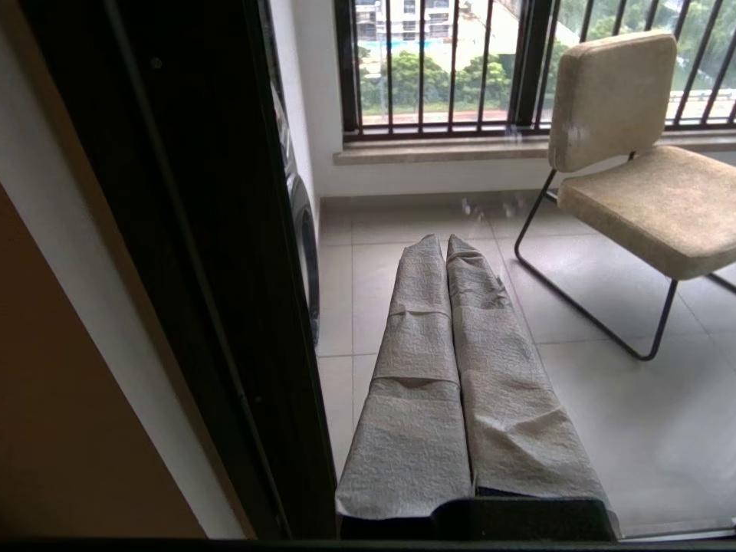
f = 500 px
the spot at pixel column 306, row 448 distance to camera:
0.71 metres
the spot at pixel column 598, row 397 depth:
1.41 metres
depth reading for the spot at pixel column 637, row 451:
1.28 metres
